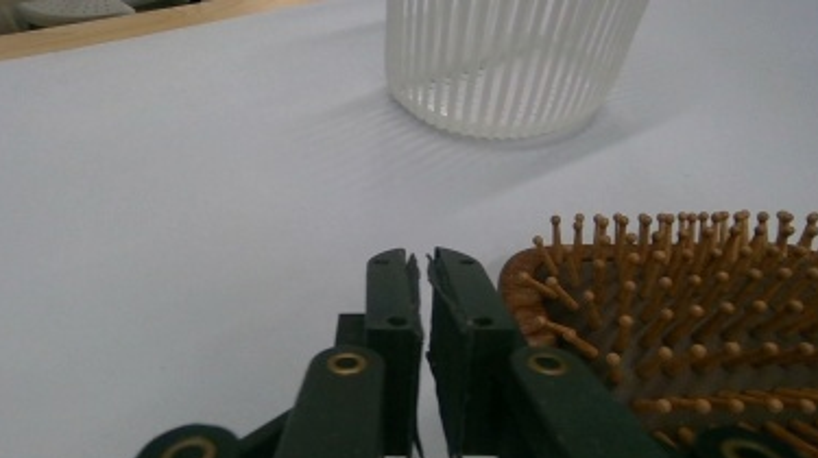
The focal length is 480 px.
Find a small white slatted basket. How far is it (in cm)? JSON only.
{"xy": [504, 66], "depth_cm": 20.0}
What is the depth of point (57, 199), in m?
0.200
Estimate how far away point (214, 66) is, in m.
0.282
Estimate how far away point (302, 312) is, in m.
0.165
